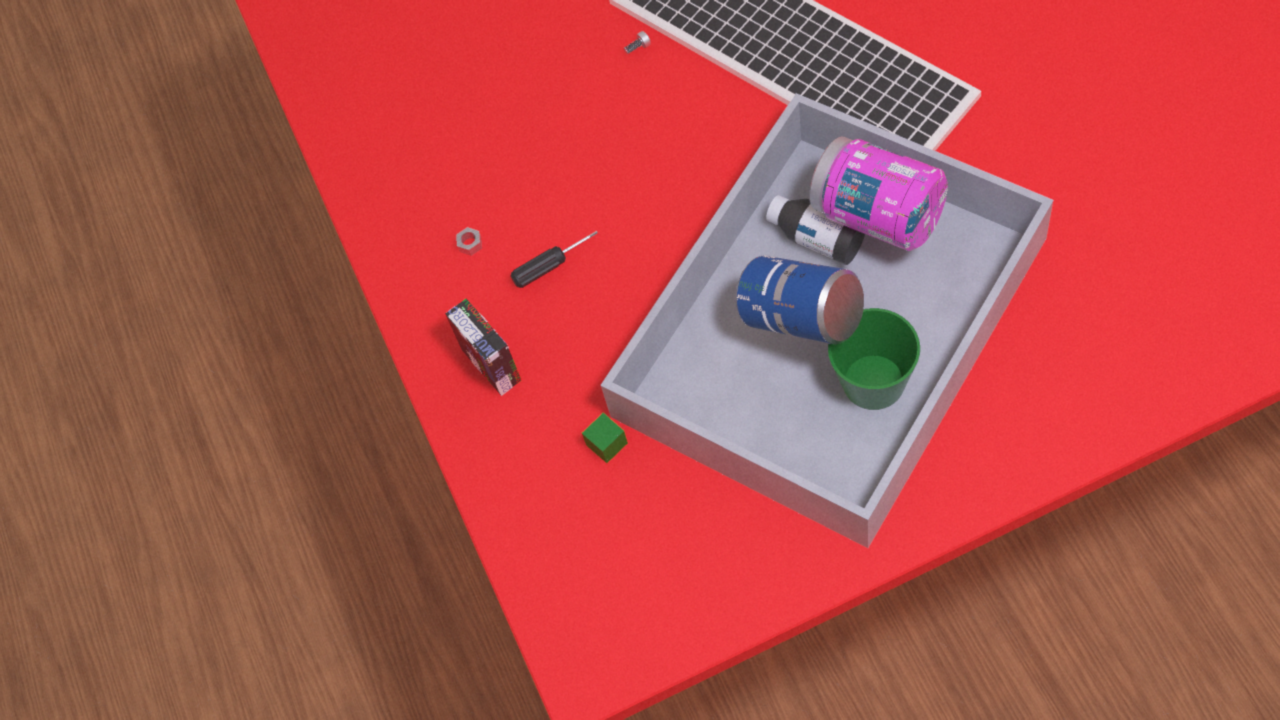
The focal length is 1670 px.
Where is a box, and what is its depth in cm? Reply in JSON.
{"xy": [483, 346], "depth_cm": 169.6}
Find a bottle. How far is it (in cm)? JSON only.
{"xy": [814, 229], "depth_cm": 175.5}
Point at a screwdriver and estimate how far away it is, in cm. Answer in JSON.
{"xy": [541, 264], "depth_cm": 180.6}
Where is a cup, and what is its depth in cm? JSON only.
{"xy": [876, 359], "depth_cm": 172.1}
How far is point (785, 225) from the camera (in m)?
1.773
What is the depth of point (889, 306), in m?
1.752
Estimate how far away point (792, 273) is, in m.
1.629
